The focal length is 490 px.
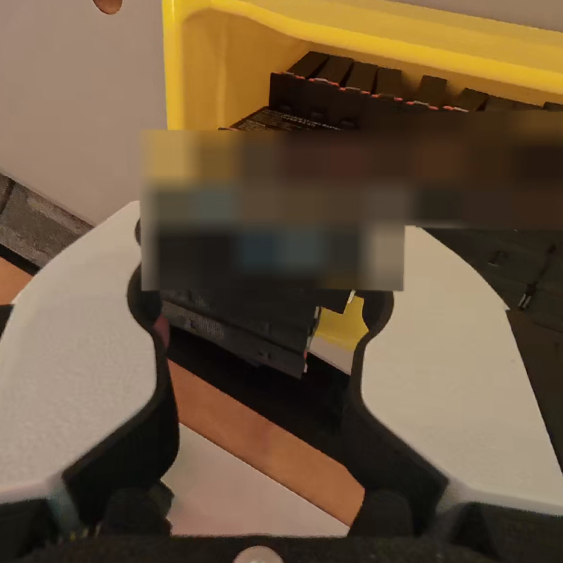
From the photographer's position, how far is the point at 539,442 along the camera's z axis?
71 mm

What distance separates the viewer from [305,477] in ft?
0.963

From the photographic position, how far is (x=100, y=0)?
0.235 meters

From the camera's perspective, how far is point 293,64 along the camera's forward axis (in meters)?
0.203

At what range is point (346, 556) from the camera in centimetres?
5.4

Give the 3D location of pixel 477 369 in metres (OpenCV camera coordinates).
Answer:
(0.031, 0.014, 0.081)

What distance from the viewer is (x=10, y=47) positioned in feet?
0.892

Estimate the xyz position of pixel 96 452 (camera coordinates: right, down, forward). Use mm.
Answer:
(-25, 22, 66)

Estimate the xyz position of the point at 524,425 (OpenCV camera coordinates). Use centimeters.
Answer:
(3.5, 2.0, 7.3)

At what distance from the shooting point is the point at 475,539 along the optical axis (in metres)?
0.064

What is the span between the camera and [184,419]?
0.940ft

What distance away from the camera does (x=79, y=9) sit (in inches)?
9.51
